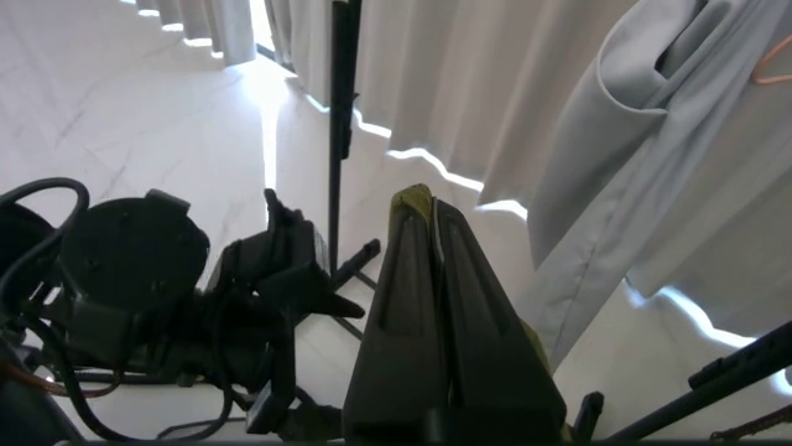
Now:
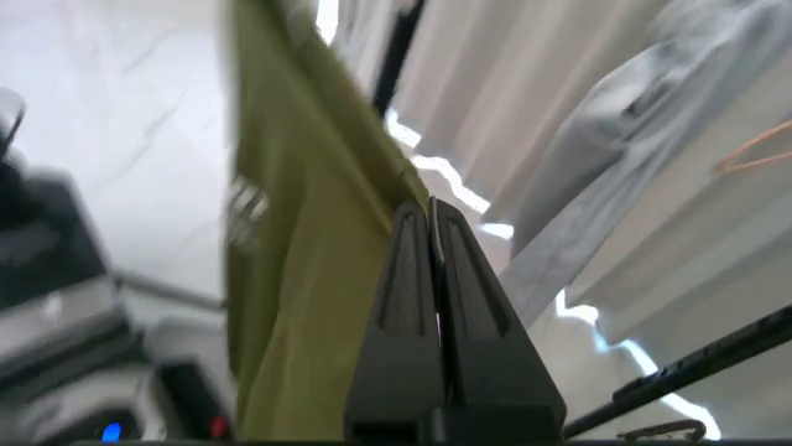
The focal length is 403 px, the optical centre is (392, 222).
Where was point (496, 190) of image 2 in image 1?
[486, 168]
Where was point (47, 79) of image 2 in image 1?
out of view
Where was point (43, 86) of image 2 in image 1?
out of view
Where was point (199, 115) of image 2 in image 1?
[153, 172]
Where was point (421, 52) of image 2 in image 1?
[369, 42]
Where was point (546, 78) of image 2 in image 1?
[511, 38]
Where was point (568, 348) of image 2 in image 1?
[604, 315]
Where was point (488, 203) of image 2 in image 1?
[480, 184]
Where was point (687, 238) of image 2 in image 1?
[704, 171]
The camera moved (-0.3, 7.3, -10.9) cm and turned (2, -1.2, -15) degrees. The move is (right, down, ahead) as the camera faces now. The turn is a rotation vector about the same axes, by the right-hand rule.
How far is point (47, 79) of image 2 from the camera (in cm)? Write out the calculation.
Match in image 1: out of view, so can't triangulate
Estimated depth ≈ 139.6 cm
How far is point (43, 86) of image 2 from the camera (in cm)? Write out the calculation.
Match in image 1: out of view, so can't triangulate
Estimated depth ≈ 136.9 cm
